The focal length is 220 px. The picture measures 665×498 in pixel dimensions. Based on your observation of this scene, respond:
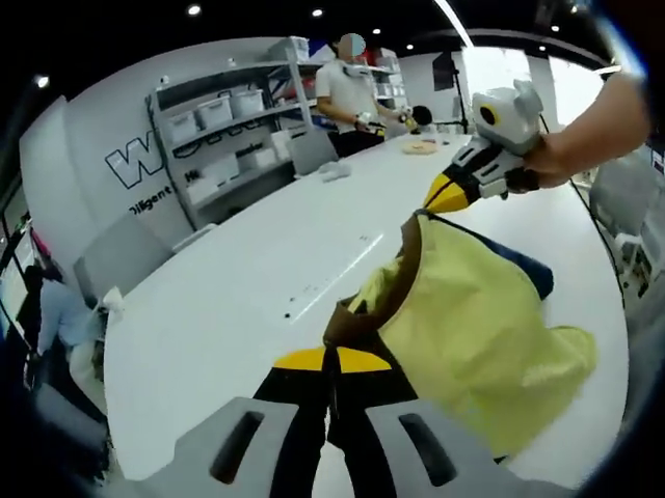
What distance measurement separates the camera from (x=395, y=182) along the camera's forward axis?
27.79 inches

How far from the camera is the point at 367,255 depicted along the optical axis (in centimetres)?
40.9

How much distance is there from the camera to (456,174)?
21.5 centimetres

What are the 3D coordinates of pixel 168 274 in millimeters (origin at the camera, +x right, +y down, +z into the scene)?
(-529, 83, 544)

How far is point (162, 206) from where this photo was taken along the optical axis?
1.710m

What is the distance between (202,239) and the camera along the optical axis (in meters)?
0.703

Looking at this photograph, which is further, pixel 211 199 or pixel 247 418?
pixel 211 199

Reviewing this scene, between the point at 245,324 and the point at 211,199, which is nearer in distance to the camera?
the point at 245,324

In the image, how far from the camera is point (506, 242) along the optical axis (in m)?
0.341

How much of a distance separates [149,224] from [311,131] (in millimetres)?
1996

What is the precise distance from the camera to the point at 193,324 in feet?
1.127

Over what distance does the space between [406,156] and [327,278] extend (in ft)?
2.872

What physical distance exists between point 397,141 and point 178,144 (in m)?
1.675

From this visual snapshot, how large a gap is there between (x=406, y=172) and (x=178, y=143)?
1.656 meters

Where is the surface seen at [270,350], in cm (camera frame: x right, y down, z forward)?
(-9.3, 14.4, 27.7)

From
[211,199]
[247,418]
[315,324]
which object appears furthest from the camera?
[211,199]

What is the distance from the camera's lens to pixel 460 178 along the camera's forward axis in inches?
8.19

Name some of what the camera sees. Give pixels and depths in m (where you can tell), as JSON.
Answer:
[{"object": "counter", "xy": [260, 280], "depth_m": 0.417}, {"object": "garment", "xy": [474, 321]}]
